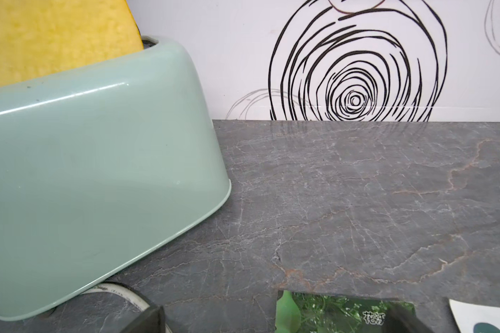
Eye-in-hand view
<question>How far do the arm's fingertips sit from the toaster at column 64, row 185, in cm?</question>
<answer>~16.8 cm.</answer>
